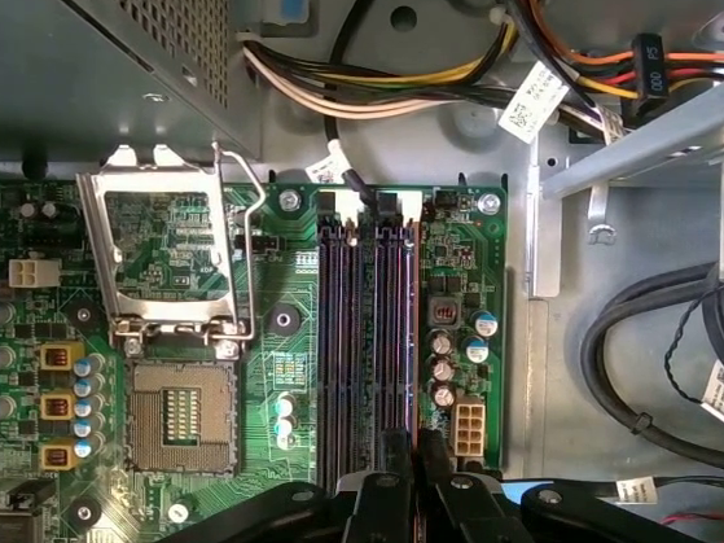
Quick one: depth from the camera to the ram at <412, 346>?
17.7 cm
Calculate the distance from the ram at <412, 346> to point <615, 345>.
8.6 cm
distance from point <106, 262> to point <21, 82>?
7.7 cm
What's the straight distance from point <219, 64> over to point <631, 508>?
21.7 cm
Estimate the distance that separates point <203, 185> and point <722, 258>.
15.6 cm
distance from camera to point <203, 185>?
16.6 cm
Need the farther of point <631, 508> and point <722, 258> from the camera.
Point <631, 508>
